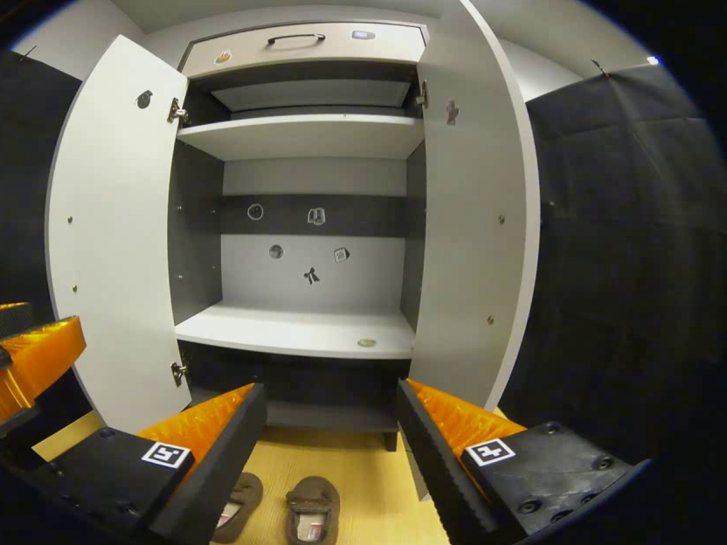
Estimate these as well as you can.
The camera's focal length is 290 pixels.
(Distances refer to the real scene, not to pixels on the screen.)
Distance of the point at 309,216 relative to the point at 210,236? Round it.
Looks like 0.27 m.

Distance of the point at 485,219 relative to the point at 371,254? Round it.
Looks like 0.49 m.

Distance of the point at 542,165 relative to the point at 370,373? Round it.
Looks like 1.15 m.

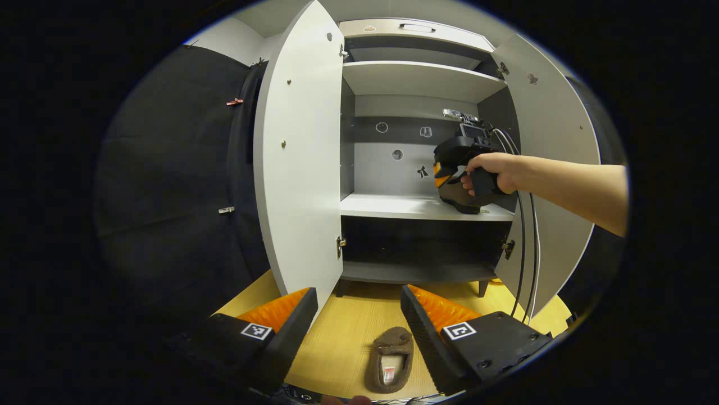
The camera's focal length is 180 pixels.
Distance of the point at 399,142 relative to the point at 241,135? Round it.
Looks like 0.89 m.

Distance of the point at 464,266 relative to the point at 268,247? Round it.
Looks like 0.51 m.

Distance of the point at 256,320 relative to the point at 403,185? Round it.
Looks like 0.65 m.

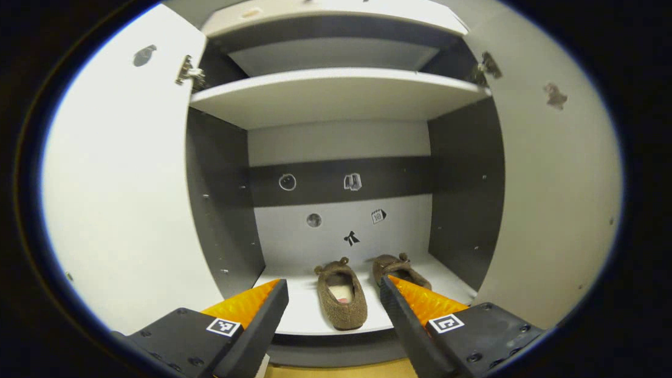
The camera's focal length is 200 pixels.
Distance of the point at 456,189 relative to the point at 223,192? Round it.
Looks like 0.50 m.

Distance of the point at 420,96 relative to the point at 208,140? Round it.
Looks like 0.40 m.

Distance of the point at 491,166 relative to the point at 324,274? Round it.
Looks like 0.41 m.

